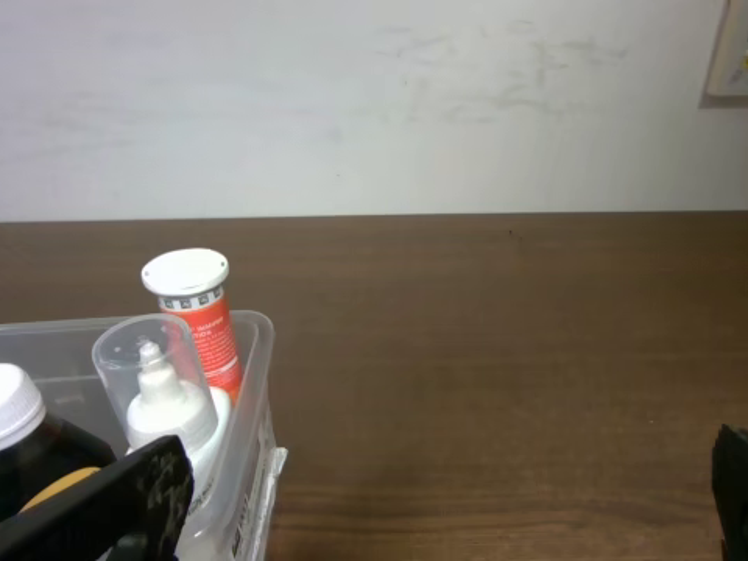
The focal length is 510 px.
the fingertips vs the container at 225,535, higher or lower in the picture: Higher.
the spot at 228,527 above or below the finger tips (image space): Below.
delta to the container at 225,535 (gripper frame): 7.4 centimeters to the left, 8.7 centimeters down and 5.3 centimeters forward.
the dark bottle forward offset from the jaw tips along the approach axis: 7.8 centimeters.
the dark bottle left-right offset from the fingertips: 16.0 centimeters to the left.
